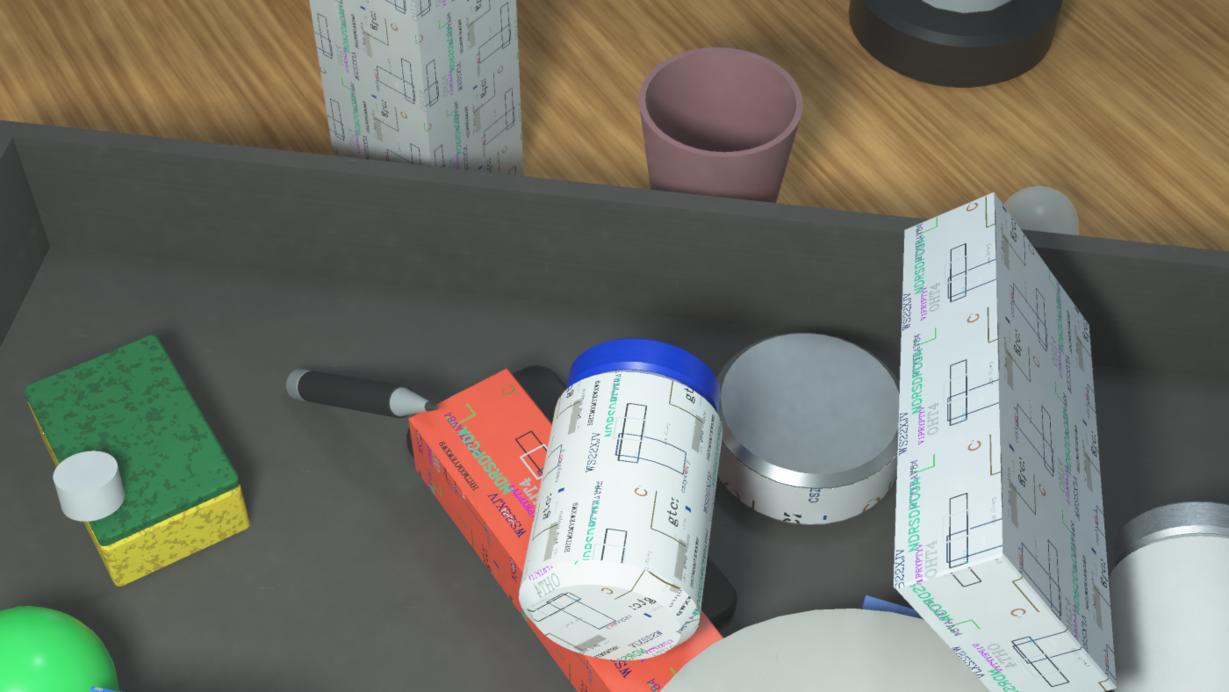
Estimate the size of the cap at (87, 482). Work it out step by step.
True span ≈ 2.8 cm
Edge pixels: (80, 453), (97, 519)
Apparent span = √((97 - 80)² + (519 - 453)²) = 68 px
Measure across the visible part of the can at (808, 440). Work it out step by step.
True span ≈ 8.7 cm
Edge pixels: (808, 333), (808, 524)
Apparent span = 524 - 333 = 191 px
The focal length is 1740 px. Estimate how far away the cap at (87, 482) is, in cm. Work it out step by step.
Depth = focal length · true span / apparent span = 1740 · 2.8 / 68 = 71.6 cm
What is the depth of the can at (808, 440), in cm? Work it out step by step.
Depth = focal length · true span / apparent span = 1740 · 8.7 / 191 = 79.3 cm
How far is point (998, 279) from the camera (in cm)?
64.5
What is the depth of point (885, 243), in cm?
76.2
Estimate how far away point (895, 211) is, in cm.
87.0
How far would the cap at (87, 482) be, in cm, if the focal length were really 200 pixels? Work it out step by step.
Depth = focal length · true span / apparent span = 200 · 2.8 / 68 = 8.2 cm
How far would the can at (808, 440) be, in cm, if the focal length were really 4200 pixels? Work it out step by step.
Depth = focal length · true span / apparent span = 4200 · 8.7 / 191 = 191.3 cm
